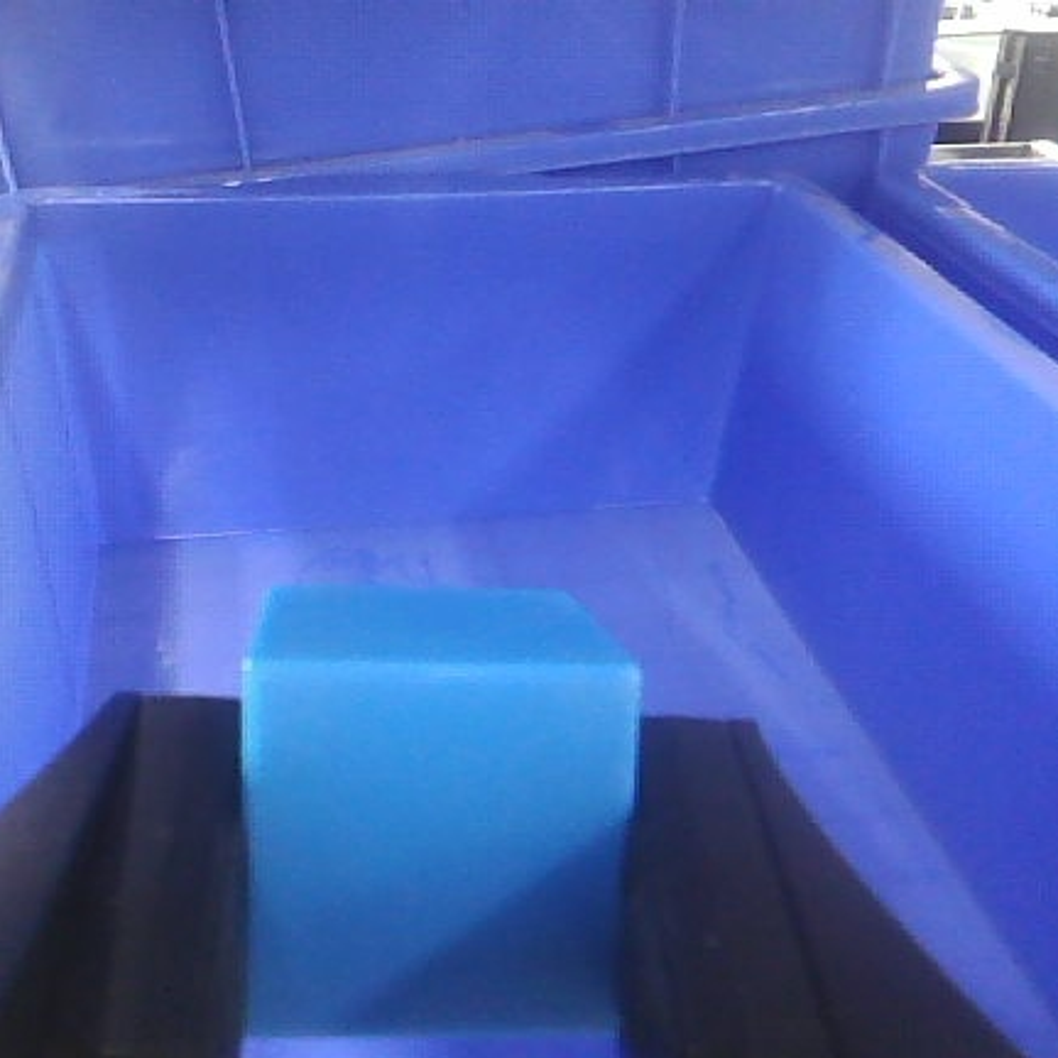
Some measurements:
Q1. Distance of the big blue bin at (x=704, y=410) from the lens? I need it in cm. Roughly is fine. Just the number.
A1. 59

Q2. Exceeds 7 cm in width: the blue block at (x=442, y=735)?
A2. no

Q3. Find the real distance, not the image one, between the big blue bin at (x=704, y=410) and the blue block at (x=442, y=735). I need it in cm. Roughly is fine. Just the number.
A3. 52

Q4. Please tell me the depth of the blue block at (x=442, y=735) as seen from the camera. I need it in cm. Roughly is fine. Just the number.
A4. 10

